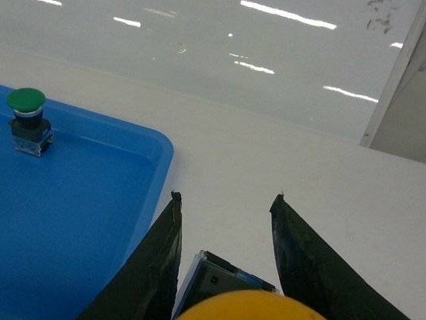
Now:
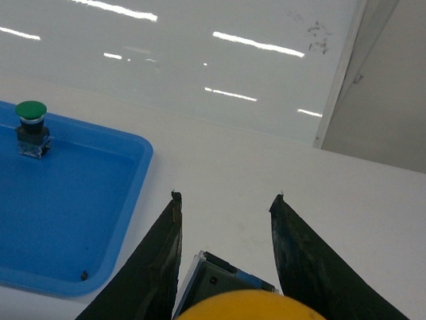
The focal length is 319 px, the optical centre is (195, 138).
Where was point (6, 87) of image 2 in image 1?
[7, 65]
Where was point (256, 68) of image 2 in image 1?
[300, 49]
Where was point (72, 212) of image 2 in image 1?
[74, 229]
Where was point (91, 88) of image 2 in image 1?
[104, 67]
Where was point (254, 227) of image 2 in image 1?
hidden
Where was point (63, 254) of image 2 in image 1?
[60, 287]
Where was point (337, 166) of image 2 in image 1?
[390, 171]
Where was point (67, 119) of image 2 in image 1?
[74, 107]
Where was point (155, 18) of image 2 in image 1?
out of view
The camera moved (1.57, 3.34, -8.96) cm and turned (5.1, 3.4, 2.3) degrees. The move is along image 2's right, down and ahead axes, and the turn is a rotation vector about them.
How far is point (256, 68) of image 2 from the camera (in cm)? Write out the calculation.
In image 1: (300, 49)
Lens distortion: small
Corrected for the turn = (300, 49) rotated by (-5.1, -3.4, -2.3) degrees = (275, 77)
Disparity in x = 275 - 256 = 19 px
Pixels from centre = 275 - 195 = 80 px
Depth = (focal length * move right - pixels from centre * move ahead) / disparity = (319 * 1.57 - 80 * (-8.96)) / 19 = (500.83 - (-716.8)) / 19 = 1217.63 / 19 = 64.1 cm
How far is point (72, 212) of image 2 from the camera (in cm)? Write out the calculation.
In image 1: (74, 229)
Lens distortion: small
Corrected for the turn = (74, 229) rotated by (-5.1, -3.4, -2.3) degrees = (52, 269)
Disparity in y = 269 - 212 = 57 px
Pixels from centre = 269 - 138 = 131 px
Depth = (focal length * move down - pixels from centre * move ahead) / disparity = (319 * 3.34 - 131 * (-8.96)) / 57 = (1065.46 - (-1173.76)) / 57 = 2239.22 / 57 = 39.3 cm
